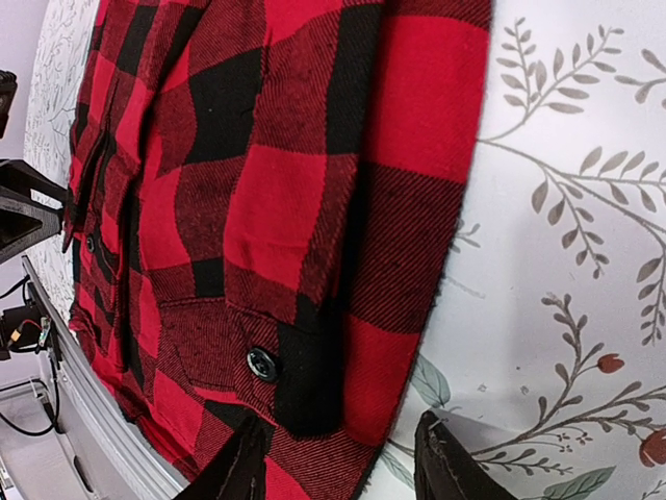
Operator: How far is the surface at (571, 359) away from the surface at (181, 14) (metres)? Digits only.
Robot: 0.175
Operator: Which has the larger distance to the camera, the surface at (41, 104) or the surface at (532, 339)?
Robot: surface at (41, 104)
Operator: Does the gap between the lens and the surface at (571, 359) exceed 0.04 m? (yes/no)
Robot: yes
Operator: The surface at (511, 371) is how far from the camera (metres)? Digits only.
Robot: 0.079
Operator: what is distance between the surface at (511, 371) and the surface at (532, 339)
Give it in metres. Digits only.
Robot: 0.010
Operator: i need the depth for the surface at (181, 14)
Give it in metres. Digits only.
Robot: 0.112
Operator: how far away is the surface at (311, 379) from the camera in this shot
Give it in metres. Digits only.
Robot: 0.092
